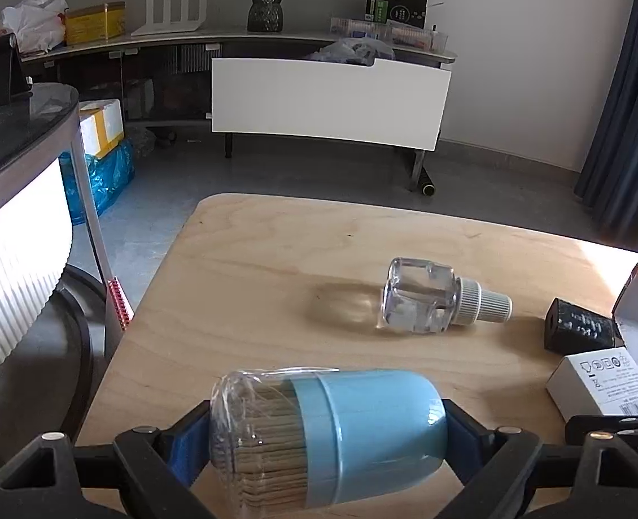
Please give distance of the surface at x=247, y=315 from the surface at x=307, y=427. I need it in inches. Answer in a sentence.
The distance separating the surface at x=247, y=315 and the surface at x=307, y=427 is roughly 5.3 inches.
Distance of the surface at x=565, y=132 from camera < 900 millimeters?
No.
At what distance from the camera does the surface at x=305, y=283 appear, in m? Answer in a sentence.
The depth of the surface at x=305, y=283 is 0.263 meters.
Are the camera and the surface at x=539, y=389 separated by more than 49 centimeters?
No.
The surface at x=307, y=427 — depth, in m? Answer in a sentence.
The surface at x=307, y=427 is at a depth of 0.106 meters.
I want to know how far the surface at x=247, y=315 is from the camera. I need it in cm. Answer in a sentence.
The surface at x=247, y=315 appears at a camera distance of 23.6 centimeters.
